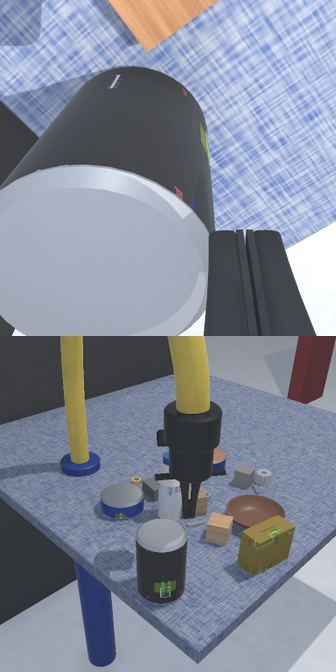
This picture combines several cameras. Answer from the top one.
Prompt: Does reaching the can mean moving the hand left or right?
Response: left

